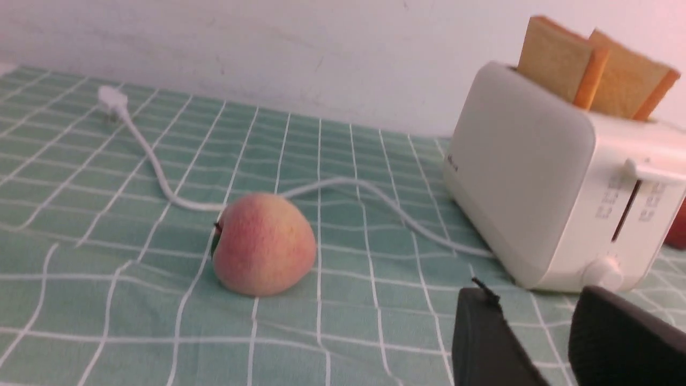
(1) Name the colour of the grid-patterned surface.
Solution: Green with white lines
(2) Estimate the camera's range to point [94, 87].
Solution: 65.9 cm.
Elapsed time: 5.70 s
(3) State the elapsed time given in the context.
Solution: The elapsed time is 5.70 s.
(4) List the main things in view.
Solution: Toaster, bread slices, peach, power cord, gripper fingers
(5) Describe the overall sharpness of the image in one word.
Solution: Soft
